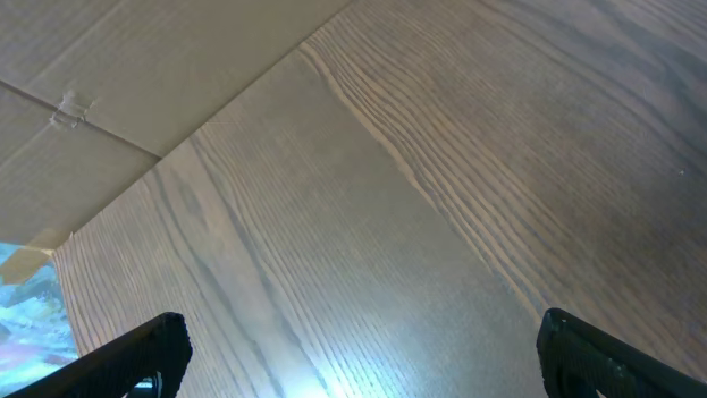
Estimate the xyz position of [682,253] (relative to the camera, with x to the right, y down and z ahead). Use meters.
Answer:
(0.270, 0.045, 0.298)

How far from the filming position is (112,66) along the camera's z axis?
39.1 centimetres

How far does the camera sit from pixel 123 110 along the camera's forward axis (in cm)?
43.3

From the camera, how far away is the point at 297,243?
0.407m

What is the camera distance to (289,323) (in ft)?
1.254

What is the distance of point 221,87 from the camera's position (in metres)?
0.482

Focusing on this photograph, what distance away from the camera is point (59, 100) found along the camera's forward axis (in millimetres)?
388

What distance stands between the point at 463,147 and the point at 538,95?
9.2 cm

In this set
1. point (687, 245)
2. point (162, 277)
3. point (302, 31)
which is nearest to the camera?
point (687, 245)

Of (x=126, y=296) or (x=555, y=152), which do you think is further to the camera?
(x=126, y=296)

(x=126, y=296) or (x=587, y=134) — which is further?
(x=126, y=296)

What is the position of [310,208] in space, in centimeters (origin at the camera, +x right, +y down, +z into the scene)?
(-4.8, 1.0, 41.5)

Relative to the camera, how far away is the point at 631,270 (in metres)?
0.305

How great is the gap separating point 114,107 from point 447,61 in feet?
1.271

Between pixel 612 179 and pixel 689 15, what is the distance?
0.602 ft

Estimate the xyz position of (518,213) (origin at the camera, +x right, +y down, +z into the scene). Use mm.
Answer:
(155, 14, 346)

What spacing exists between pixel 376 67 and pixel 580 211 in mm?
272

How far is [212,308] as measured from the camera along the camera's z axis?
415mm

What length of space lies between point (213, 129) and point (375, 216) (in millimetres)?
260

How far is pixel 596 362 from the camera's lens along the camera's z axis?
0.066 m

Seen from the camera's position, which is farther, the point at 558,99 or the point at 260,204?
the point at 260,204

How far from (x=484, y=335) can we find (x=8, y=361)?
0.800 metres

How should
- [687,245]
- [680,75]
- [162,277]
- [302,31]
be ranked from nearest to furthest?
[687,245] < [680,75] < [162,277] < [302,31]
